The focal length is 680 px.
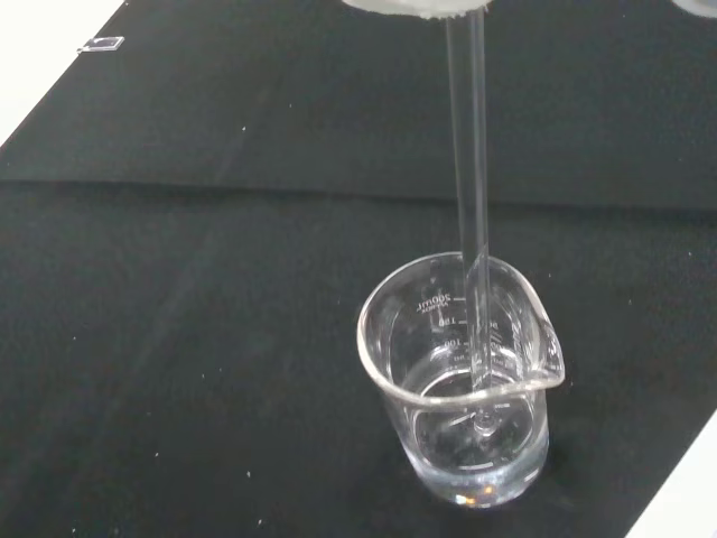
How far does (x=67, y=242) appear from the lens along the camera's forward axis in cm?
47.4

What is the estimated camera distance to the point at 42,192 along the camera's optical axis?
519 mm

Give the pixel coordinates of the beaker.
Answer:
[462, 382]

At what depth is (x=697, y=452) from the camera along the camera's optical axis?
0.967 feet

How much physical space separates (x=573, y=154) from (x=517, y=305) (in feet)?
0.66

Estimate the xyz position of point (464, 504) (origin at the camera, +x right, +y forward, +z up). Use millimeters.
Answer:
(45, 301, -103)

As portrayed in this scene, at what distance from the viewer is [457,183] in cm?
41.7

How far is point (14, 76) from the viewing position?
0.65 metres

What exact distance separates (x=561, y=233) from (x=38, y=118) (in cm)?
45.2

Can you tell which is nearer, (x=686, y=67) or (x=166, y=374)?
(x=166, y=374)

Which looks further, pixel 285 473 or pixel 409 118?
pixel 409 118

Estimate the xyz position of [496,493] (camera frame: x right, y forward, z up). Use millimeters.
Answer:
(57, 290, -94)

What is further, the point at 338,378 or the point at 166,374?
the point at 166,374

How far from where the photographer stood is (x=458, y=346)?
0.994ft

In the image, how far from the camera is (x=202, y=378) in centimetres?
37.6

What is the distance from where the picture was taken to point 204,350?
388 millimetres

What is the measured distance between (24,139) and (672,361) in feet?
1.69

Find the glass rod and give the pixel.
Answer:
(472, 223)

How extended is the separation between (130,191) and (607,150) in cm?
32.6
